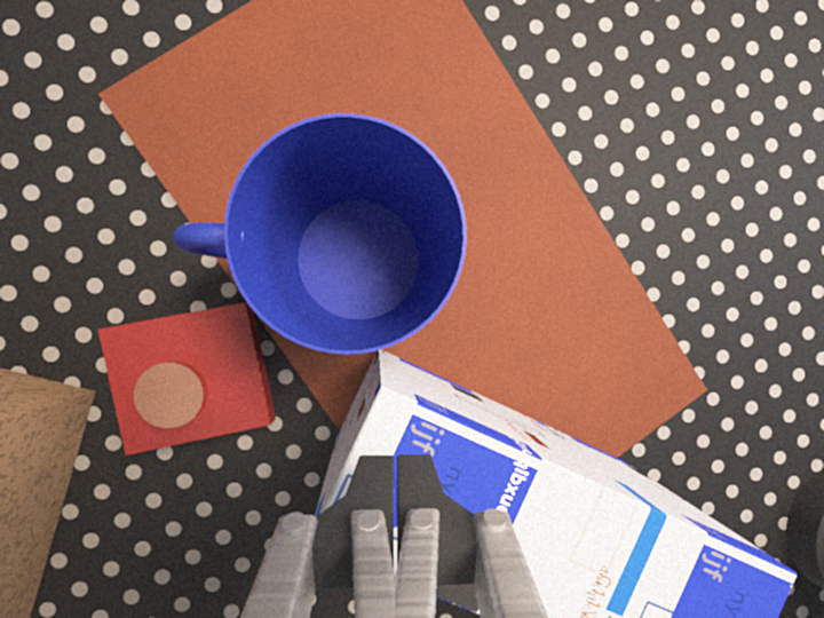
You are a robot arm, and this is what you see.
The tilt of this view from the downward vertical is 5°.
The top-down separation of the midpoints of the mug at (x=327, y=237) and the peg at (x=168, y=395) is 12.9 cm.
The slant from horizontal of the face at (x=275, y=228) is 85°.
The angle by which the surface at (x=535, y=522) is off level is 0°.
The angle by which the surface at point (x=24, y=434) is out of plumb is 0°.
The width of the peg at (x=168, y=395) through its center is 3.6 cm.
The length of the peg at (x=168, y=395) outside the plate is 0.6 cm.
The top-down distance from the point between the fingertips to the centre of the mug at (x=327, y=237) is 7.2 cm.
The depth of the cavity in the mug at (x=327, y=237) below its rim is 9.4 cm.
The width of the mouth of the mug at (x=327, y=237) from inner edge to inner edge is 8.7 cm.
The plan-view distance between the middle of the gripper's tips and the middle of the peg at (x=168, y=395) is 11.9 cm.
